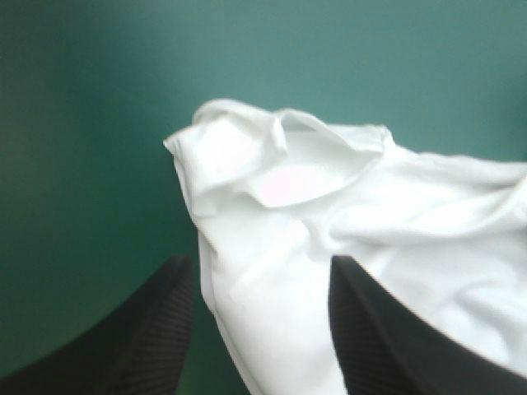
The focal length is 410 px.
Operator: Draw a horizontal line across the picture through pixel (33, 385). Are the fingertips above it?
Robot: Yes
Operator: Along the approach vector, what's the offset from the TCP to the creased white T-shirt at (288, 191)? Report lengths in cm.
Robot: About 11.0 centimetres
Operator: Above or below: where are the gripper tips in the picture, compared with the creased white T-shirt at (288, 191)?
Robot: Below
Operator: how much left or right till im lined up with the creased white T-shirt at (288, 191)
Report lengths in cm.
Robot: 1.5 centimetres to the right
